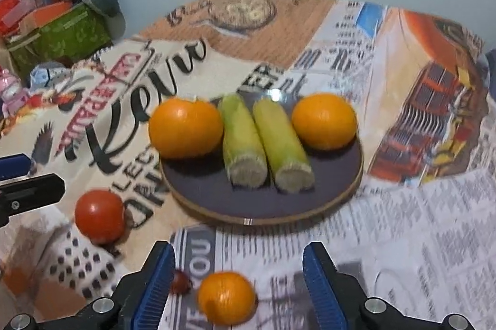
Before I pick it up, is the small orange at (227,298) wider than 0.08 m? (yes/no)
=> no
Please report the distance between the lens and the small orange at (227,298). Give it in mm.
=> 174 mm
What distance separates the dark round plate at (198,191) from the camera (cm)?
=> 25.3 cm
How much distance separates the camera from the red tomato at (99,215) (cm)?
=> 22.2 cm
